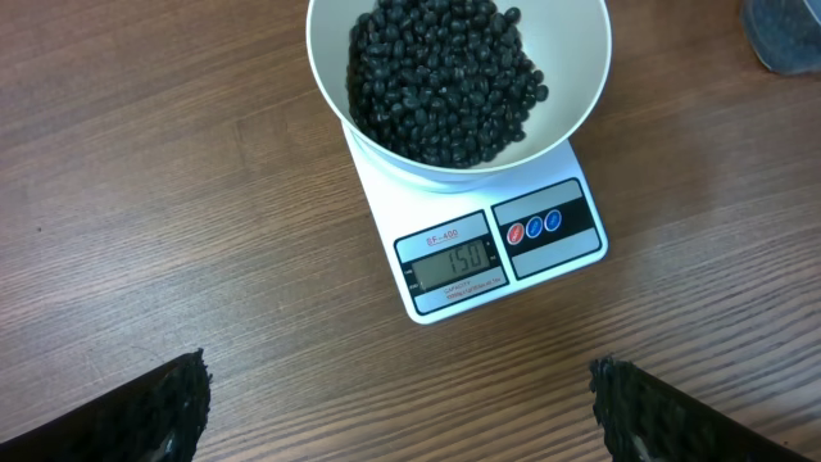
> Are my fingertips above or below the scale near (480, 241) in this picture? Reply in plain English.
In the picture, the fingertips are below the scale near (480, 241).
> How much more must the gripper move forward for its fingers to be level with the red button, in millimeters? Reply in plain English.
Still 193 mm.
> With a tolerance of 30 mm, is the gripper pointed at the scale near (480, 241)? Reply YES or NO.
NO
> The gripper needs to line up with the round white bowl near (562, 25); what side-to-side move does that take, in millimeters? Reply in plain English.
I'd say 96 mm to the right.
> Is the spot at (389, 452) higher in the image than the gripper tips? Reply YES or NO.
NO.
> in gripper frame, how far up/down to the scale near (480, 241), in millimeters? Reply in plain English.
Go 62 mm down.
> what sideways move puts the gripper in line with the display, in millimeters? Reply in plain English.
20 mm to the right.
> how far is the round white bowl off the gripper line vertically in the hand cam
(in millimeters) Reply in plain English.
Just 75 mm up.
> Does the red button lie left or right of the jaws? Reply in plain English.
Right!
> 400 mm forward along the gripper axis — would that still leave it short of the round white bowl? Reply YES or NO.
NO
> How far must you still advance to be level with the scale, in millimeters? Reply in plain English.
Close to 188 mm.
